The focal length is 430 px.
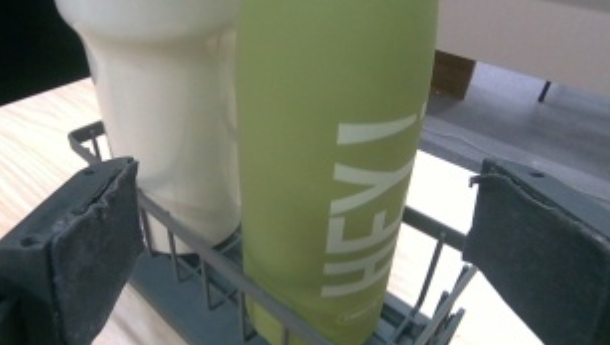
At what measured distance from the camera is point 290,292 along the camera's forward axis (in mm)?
180

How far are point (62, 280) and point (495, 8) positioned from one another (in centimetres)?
160.1

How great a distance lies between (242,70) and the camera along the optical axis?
0.14 m

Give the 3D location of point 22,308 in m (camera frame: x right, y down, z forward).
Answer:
(-0.043, 0.021, 0.063)

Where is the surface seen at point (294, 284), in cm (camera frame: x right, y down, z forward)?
(-0.5, 4.4, 17.6)

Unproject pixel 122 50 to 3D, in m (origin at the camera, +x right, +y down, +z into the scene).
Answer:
(-0.077, -0.051, 0.175)

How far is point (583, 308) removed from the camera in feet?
0.25

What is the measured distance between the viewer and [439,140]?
175.0 centimetres

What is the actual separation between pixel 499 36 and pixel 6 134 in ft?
4.81

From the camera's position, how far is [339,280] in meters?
0.17

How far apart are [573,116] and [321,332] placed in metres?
2.12

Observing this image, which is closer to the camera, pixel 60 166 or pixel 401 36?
pixel 401 36

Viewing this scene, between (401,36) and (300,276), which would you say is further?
(300,276)

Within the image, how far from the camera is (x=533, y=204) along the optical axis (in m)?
0.08

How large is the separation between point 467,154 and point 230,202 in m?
1.57

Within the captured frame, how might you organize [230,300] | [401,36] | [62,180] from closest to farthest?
[401,36], [230,300], [62,180]

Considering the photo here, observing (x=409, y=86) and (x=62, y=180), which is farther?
(x=62, y=180)

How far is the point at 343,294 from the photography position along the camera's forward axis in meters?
0.18

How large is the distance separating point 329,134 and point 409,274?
0.725ft

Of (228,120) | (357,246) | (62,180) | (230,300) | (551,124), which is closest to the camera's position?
(357,246)

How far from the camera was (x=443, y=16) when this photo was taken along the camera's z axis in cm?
153.9

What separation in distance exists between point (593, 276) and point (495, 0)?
5.110 feet

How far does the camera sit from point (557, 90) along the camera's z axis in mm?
2144
